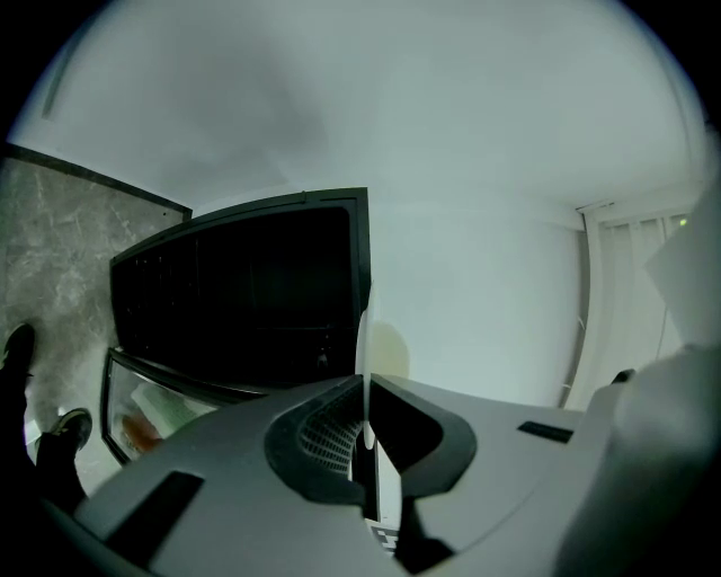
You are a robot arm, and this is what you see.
Estimate how far the spot at column 236, row 210 lies from the spot at column 268, row 202 in the physical scene. In m, please. Tell me briefly.
That's roughly 0.073 metres.
Estimate how far from the lens the spot at column 310, row 206 is. In m, please. Tell me briefly.
About 0.270 metres from the camera.
Q: distance between the spot at column 310, row 206 and the spot at column 343, row 207 in m? Tell me briefly.
roughly 0.057 metres
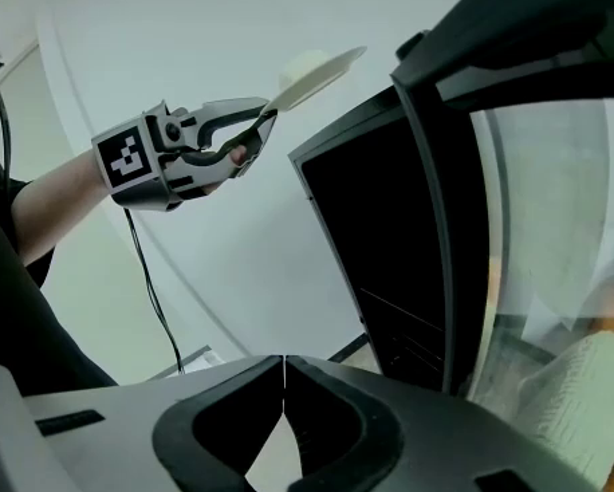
Estimate how far the spot at column 322, row 313 lies from the spot at column 311, row 156 in the physical scene. In m, please. Tell me briefly.
That's roughly 0.784 metres.
Estimate how far from the lens the spot at column 153, row 94 is. In m, please. Tell me briefly.
About 0.514 metres from the camera.
Q: distance between the spot at column 243, row 353 and the spot at column 276, row 252 in m? Tell me briefly.
roughly 0.518 metres
